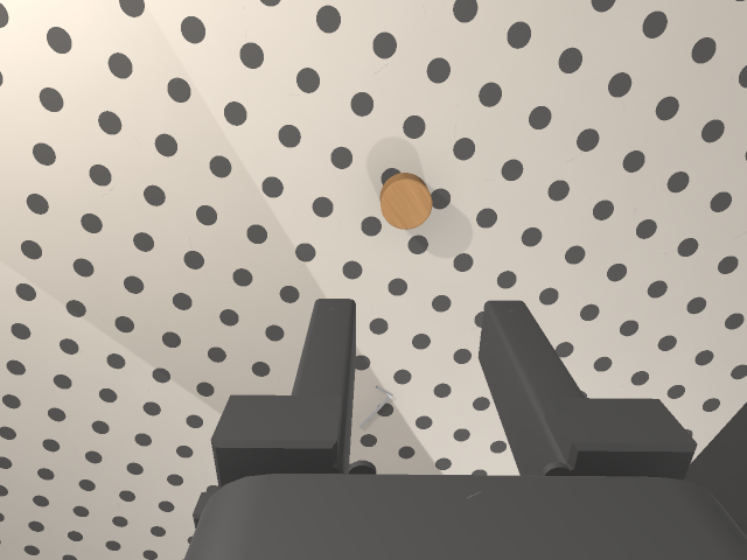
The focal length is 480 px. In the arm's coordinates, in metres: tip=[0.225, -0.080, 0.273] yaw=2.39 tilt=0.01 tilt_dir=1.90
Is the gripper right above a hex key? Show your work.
Hex key: pixel (378, 407)
Going straight down, the gripper lands at: (388, 169)
Offset right in the picture ≈ -0.006 m
Offset up in the picture ≈ -0.249 m
Picture right, in the arm's axes = (cos(yaw), sin(yaw)) = (cos(2.39), sin(2.39)) = (-0.731, 0.683)
Picture up, in the arm's axes = (-sin(yaw), cos(yaw)) = (-0.683, -0.731)
Move = offset right · picture right + offset up · picture up = -0.006 · (-0.731, 0.683) + (-0.249) · (-0.683, -0.731) = (0.174, 0.178) m
Goal = tip + move = (0.225, -0.080) + (0.174, 0.178) = (0.399, 0.098) m
Distance to move = √(0.174² + 0.178²) = 0.249 m
Lined up (within 0.02 m)? 0.249 ≥ 0.02, so no
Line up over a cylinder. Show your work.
Cylinder: pixel (405, 201)
Going straight down, the gripper lands at: (388, 169)
Offset right in the picture ≈ 0.013 m
Offset up in the picture ≈ -0.020 m
Picture right, in the arm's axes = (cos(yaw), sin(yaw)) = (cos(2.39), sin(2.39)) = (-0.731, 0.683)
Picture up, in the arm's axes = (-sin(yaw), cos(yaw)) = (-0.683, -0.731)
Move = offset right · picture right + offset up · picture up = 0.013 · (-0.731, 0.683) + (-0.020) · (-0.683, -0.731) = (0.004, 0.023) m
Goal = tip + move = (0.225, -0.080) + (0.004, 0.023) = (0.229, -0.057) m
Distance to move = √(0.004² + 0.023²) = 0.023 m
Lined up already (within 0.02 m)? 0.023 ≥ 0.02, so no
